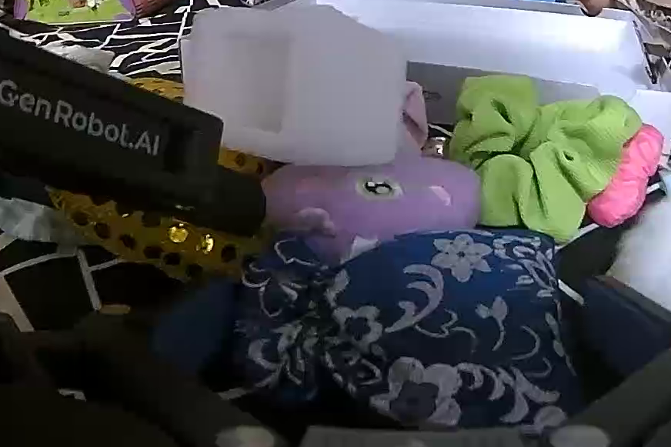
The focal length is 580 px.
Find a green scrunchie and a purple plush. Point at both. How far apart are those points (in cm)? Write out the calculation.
Green scrunchie: pixel (536, 148), depth ≈ 22.3 cm
Purple plush: pixel (375, 195), depth ≈ 17.8 cm
Gap in the image plane ≈ 6.2 cm
Depth gap = 22.3 - 17.8 = 4.5 cm
Straight-line distance = √(gap in the image plane² + depth gap²) = √(6.2² + 4.5²) = 7.7 cm
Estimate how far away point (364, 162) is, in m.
0.181
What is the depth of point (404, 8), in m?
0.512
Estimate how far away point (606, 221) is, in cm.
22.1
